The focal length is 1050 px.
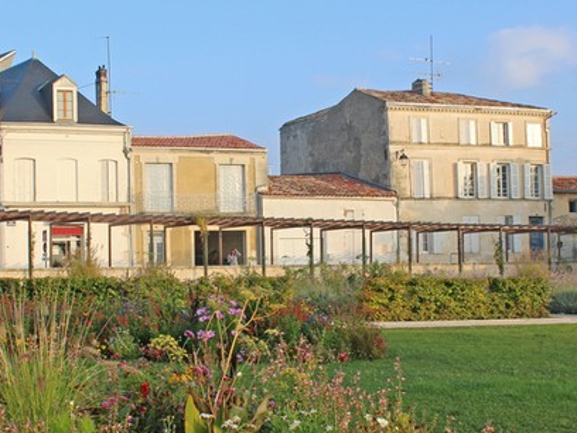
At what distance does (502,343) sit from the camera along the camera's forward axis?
13.8 metres

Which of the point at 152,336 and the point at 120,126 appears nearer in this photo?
the point at 152,336

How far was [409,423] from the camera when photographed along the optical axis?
4485mm

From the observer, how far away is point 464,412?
751 cm

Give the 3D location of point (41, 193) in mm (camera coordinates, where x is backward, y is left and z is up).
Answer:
(-40239, 9556, 905)

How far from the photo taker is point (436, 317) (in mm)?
18815

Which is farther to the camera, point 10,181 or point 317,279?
point 10,181

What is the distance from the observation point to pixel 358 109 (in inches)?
1954

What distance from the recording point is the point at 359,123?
49.5 meters

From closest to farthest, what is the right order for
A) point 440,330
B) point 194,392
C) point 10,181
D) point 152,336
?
point 194,392 → point 152,336 → point 440,330 → point 10,181

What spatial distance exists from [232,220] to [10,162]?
39.1 ft

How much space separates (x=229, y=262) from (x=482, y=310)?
2501cm

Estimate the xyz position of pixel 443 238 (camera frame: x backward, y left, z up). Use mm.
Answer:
(-47901, -6988, -1002)

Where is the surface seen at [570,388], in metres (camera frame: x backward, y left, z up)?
(-8.99, -2.39, -1.46)

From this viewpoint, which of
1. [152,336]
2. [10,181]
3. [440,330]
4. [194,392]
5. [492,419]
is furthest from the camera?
[10,181]

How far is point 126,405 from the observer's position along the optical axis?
5.32 m

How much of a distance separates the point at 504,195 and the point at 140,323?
3953 cm

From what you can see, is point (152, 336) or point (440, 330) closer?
point (152, 336)

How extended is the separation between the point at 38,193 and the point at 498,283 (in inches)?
970

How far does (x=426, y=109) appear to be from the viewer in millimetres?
48123

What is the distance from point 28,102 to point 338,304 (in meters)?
28.9

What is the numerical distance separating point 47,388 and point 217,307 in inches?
139

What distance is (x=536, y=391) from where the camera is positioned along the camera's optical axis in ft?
28.8
